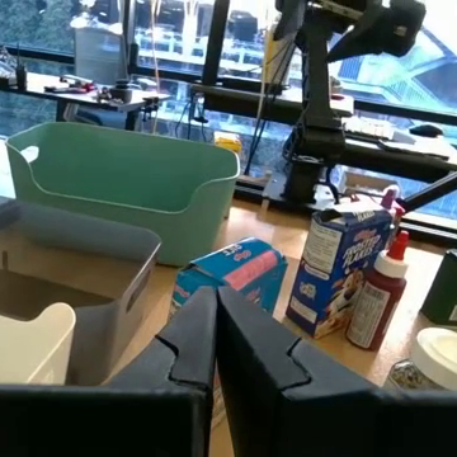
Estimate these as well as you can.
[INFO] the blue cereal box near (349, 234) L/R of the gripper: Right
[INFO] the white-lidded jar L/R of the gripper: Right
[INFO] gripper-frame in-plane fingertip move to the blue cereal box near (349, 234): Right 14.4 cm / down 6.9 cm
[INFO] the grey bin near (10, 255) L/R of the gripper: Left
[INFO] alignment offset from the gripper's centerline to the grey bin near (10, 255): Left 18.7 cm / down 11.8 cm
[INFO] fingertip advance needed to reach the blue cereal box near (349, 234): 24.4 cm
